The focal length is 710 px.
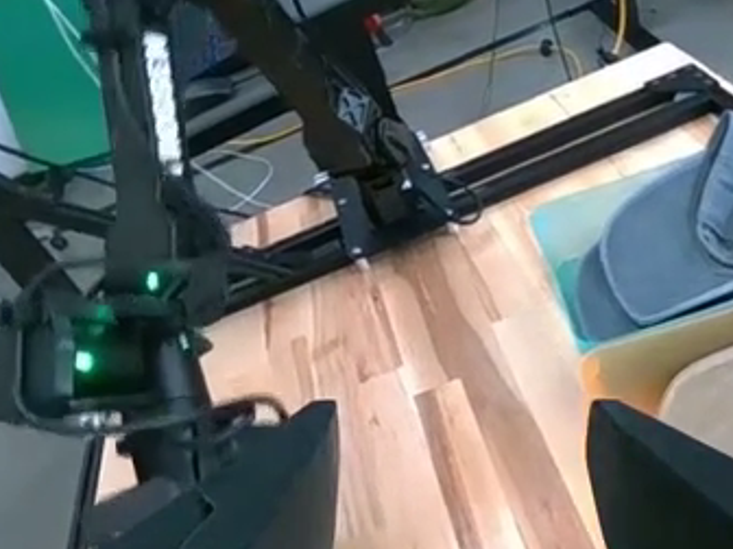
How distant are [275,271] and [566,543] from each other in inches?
17.62

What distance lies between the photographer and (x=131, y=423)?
42.4 cm

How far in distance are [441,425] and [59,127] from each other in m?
3.552

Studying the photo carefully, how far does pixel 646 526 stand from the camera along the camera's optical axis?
0.272 ft

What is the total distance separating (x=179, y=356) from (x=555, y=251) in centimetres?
36.9

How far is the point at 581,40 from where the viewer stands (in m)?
2.860

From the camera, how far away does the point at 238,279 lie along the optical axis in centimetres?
83.0

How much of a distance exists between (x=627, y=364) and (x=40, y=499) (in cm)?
194.4

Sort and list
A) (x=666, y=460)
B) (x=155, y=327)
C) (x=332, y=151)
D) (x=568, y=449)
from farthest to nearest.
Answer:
(x=332, y=151)
(x=568, y=449)
(x=155, y=327)
(x=666, y=460)

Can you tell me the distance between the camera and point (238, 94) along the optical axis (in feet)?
3.721

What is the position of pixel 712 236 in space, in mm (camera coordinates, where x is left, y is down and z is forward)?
(-292, -32, 581)

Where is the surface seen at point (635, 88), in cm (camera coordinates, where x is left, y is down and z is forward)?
(-32.1, -22.1, 83.1)

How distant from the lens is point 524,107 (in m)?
0.909

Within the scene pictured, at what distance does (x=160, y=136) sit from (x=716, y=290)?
0.403m

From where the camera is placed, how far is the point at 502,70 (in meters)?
2.901

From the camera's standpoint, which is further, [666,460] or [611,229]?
[611,229]

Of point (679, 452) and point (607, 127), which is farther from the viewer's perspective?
point (607, 127)

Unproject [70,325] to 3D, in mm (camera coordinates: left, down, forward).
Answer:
(174, 31, 426)

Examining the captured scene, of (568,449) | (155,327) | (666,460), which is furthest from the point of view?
(568,449)

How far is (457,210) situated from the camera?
0.788m

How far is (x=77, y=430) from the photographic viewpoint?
1.368 feet

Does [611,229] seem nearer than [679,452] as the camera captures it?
No

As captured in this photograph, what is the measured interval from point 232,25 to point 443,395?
34.8 centimetres
